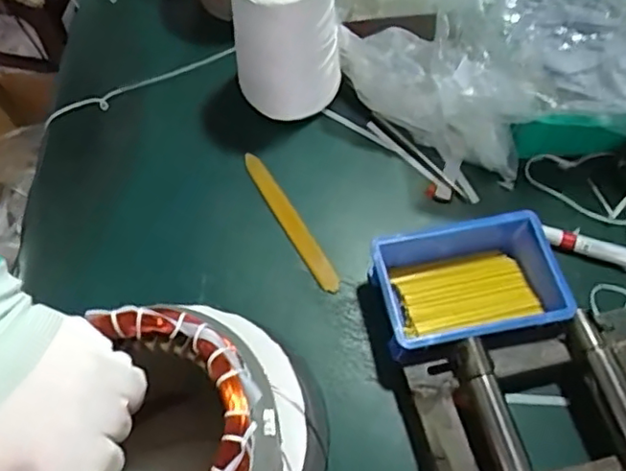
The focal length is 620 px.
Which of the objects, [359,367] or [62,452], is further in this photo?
[359,367]

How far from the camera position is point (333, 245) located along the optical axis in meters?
0.595

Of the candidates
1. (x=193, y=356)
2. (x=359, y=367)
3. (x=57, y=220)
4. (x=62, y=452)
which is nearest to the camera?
(x=62, y=452)

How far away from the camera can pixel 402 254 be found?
1.780 ft

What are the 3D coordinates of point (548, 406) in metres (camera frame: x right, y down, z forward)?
(0.195, 0.141, 0.520)

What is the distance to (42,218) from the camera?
1.937ft

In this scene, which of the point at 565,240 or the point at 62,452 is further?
the point at 565,240

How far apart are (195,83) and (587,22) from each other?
38.0 centimetres

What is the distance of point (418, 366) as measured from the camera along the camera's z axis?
0.497 m

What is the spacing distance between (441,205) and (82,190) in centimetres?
35.5

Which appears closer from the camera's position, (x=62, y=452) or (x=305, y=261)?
(x=62, y=452)

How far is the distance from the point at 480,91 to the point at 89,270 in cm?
38.5

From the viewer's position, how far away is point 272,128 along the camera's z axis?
2.093 ft

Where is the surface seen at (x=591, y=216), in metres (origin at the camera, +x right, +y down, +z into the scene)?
(0.266, -0.019, 0.600)

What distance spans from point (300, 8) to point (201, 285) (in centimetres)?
26.3

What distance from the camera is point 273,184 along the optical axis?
23.64 inches

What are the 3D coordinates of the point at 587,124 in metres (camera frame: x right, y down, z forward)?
(0.242, -0.098, 0.551)

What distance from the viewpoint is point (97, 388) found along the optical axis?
321 millimetres

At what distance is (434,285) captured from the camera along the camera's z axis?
55.0cm

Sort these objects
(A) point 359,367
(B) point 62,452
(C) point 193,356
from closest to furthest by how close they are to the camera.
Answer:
(B) point 62,452
(C) point 193,356
(A) point 359,367

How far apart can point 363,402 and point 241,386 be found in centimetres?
19.4

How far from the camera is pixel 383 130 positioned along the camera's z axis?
0.633 m

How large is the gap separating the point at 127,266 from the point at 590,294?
16.66 inches
